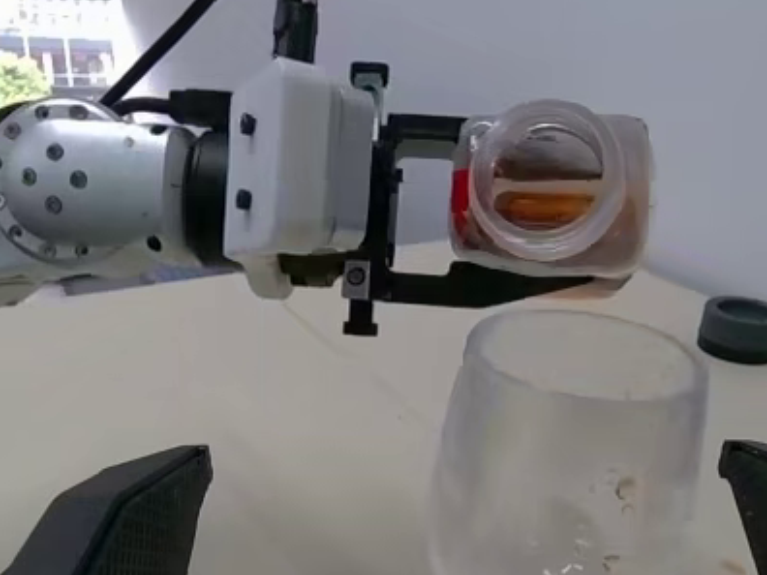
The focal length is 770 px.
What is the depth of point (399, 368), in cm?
57.5
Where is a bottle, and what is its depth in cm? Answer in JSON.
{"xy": [549, 175], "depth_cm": 20.2}
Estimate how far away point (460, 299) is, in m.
0.256
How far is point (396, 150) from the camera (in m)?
0.240
